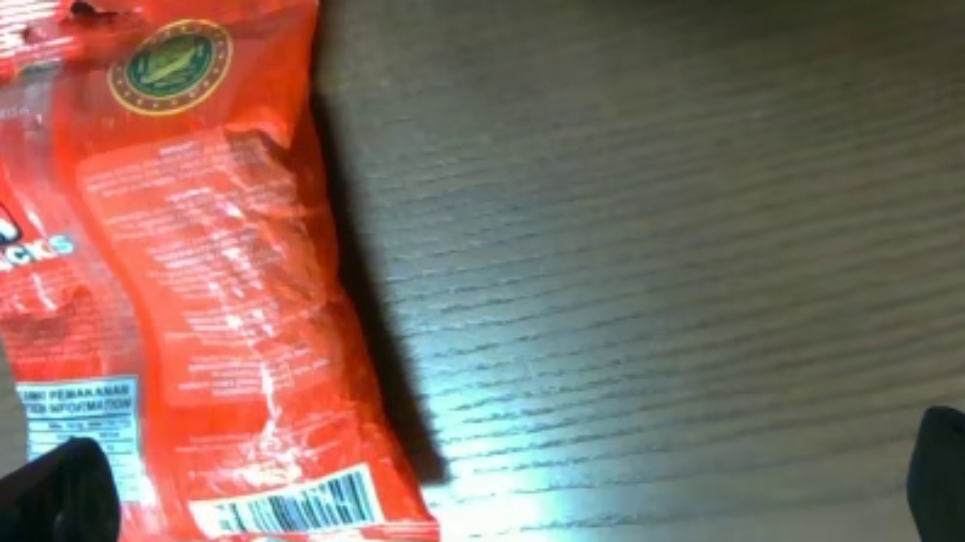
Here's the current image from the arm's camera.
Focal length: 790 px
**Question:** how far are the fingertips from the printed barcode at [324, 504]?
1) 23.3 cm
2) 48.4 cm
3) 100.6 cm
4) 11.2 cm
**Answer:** 4)

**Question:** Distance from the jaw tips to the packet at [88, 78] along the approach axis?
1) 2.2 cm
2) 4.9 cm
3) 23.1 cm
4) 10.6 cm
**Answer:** 4)

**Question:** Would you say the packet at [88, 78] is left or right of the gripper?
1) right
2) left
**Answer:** 2)

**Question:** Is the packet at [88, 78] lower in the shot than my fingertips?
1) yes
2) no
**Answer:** 2)

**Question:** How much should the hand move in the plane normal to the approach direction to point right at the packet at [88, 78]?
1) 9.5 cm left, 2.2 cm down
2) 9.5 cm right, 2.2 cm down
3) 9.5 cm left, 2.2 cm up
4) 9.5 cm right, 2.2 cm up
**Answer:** 3)

